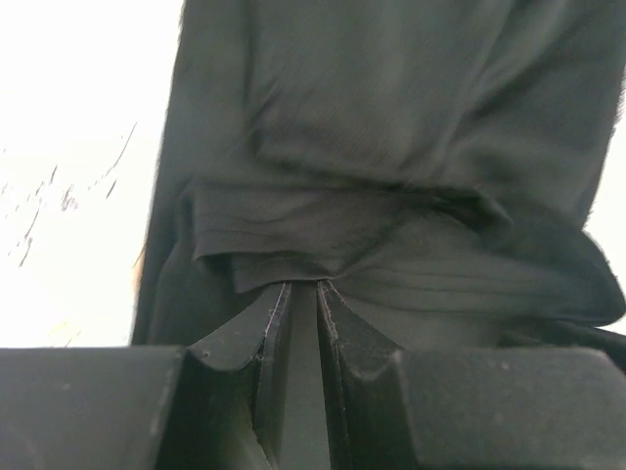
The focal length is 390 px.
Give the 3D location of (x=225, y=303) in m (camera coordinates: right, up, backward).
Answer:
(-0.032, -0.026, -0.153)

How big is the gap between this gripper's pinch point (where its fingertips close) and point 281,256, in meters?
0.014

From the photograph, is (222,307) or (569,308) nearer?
(222,307)

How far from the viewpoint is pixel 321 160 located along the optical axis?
0.151m

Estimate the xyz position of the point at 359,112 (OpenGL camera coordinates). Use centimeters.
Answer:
(2.2, 5.1, -15.5)

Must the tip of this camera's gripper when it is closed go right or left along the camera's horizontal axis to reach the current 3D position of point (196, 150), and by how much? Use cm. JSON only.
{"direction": "left", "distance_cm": 4.0}

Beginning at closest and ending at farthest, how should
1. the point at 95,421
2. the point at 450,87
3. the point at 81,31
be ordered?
the point at 95,421, the point at 81,31, the point at 450,87

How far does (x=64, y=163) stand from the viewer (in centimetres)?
14.2

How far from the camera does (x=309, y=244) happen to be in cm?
15.4

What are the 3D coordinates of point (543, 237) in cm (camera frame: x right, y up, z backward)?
(11.3, 0.1, -18.1)

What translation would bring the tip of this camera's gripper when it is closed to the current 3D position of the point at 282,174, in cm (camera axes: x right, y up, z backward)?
(-0.8, 4.3, -0.2)

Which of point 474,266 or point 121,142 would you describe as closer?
point 121,142

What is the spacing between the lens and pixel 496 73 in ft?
0.563

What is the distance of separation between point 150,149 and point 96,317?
71 millimetres

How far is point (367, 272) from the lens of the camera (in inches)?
6.41

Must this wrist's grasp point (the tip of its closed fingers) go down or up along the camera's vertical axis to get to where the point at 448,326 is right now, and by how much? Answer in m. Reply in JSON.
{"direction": "down", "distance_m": 0.024}

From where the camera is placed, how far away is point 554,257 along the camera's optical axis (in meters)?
0.185

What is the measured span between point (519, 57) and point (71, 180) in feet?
0.653

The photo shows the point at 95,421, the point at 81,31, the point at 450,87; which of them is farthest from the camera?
the point at 450,87

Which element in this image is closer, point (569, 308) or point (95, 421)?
point (95, 421)

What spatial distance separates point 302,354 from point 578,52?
0.629 feet

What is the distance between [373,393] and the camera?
0.141 feet

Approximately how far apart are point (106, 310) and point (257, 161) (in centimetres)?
8.6

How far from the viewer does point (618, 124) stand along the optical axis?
0.206 metres

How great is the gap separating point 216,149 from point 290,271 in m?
0.055

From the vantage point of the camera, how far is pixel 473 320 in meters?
0.184

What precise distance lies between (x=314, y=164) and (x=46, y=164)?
0.100m
